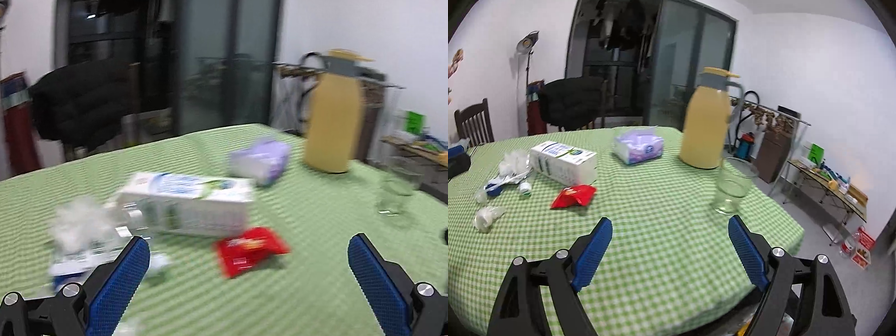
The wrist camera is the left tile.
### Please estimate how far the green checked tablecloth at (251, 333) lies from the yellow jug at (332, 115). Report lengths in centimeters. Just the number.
49.8

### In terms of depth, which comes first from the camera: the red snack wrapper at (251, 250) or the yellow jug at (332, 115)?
red snack wrapper

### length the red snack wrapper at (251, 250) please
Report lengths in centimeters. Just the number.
9.5

